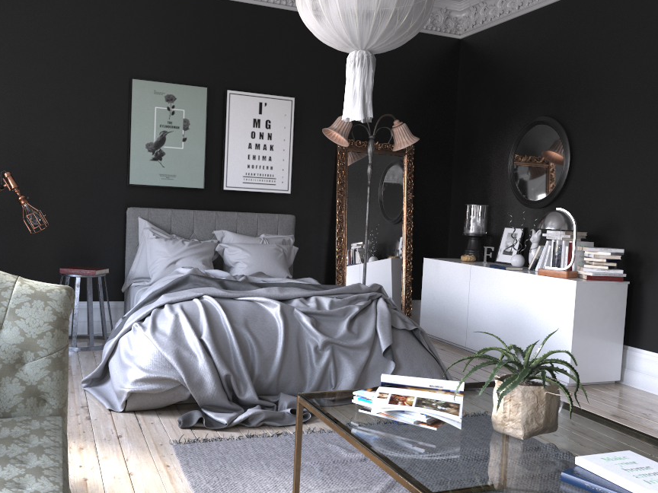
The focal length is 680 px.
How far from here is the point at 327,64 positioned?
7625mm

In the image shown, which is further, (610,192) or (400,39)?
(610,192)

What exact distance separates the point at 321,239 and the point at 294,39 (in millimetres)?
2230

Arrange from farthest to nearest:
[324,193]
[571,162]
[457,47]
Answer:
[457,47] → [324,193] → [571,162]

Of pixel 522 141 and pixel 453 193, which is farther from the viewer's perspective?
pixel 453 193

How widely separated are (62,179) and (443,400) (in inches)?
209

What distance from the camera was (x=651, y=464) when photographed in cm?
203

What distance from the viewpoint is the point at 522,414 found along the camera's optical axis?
7.71 ft

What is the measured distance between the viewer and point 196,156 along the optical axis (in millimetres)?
7078

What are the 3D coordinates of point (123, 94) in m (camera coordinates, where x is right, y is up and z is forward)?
(-2.06, 1.53, 6.81)

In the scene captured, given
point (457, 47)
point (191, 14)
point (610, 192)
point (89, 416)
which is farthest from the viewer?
point (457, 47)

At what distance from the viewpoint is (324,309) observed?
4.99 metres

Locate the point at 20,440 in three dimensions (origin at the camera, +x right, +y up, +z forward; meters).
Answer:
(-1.13, -0.71, 2.45)

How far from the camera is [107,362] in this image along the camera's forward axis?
487cm

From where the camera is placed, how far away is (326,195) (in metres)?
7.72

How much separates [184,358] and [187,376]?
136 mm

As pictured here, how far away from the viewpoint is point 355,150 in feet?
25.5

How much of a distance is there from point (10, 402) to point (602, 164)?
5218mm

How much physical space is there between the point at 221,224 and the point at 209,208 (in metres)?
0.26

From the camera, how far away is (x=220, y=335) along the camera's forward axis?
4493 mm

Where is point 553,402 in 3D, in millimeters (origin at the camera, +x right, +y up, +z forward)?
(790, -549, 2374)

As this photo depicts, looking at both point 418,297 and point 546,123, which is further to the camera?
point 418,297

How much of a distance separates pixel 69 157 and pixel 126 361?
304 cm
